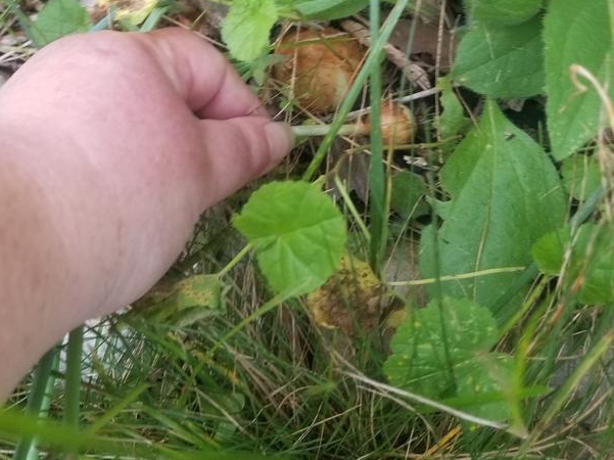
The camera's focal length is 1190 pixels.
How much is the width of the small mushroom located at column 318, row 67, in cm?
My estimate is 3.9 centimetres.
How wide should I open the fingers to get around the green leaf located at column 492, row 211, in cm?
Around 5.1 centimetres, I'd say.
Say the depth of the green leaf located at column 492, row 211. (in cm)
That's 51.7 centimetres.
distance from camera to the small mushroom located at column 318, row 67, in cm?
Approximately 58.0 centimetres.
distance the green leaf located at column 492, row 211 and the small mushroom located at column 318, row 67
(in cm)
11.5 centimetres
